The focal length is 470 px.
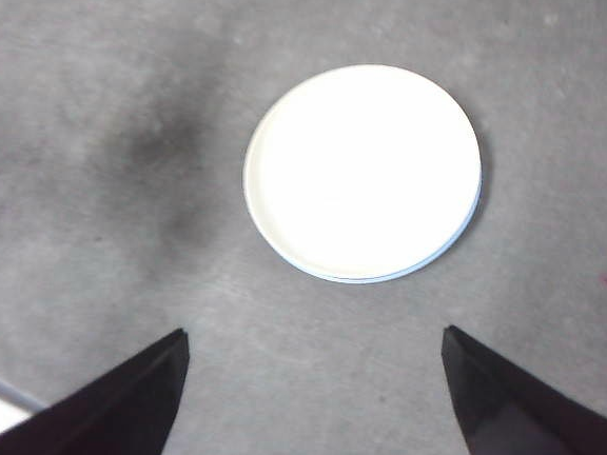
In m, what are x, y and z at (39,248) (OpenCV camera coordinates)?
(-0.266, 0.021, 0.489)

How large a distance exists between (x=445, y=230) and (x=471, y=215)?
0.030m

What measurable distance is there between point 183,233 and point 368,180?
18.2 centimetres

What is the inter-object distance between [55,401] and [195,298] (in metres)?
0.149

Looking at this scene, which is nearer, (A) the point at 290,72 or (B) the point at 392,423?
(B) the point at 392,423

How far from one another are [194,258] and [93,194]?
14.3 cm

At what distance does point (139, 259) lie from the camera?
45.8 centimetres

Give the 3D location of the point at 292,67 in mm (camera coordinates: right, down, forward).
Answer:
(-12, -171, 511)

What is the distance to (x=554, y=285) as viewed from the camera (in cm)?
36.6

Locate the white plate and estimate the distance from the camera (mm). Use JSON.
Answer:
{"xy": [361, 172], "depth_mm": 434}

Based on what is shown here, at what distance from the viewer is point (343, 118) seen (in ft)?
1.481

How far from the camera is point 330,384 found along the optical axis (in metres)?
0.374

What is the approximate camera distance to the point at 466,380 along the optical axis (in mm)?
104

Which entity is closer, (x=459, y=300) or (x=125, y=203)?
(x=459, y=300)

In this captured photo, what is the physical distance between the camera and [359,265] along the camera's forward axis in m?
0.397

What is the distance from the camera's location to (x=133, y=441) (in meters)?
0.093

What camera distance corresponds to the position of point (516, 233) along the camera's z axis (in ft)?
1.273

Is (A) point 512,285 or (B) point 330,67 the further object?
(B) point 330,67
